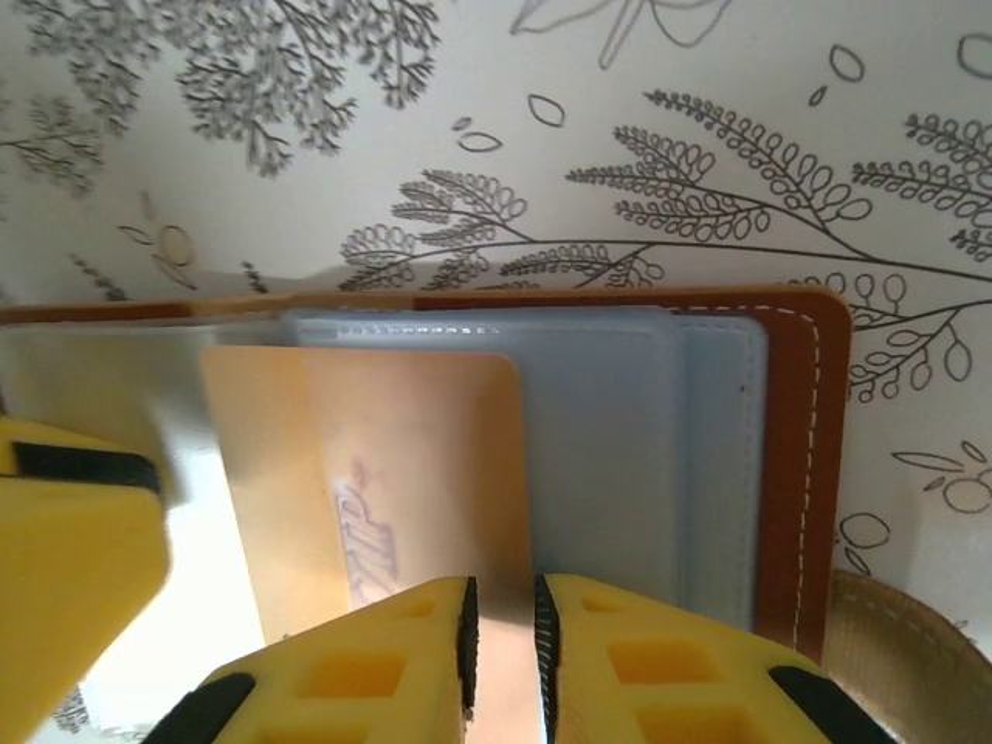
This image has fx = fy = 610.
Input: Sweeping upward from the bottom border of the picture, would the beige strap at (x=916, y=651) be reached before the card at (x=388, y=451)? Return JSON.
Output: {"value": "yes"}
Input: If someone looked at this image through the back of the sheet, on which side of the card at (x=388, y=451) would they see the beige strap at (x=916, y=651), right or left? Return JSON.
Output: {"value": "left"}
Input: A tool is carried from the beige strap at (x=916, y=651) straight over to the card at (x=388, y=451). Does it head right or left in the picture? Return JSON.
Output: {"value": "left"}
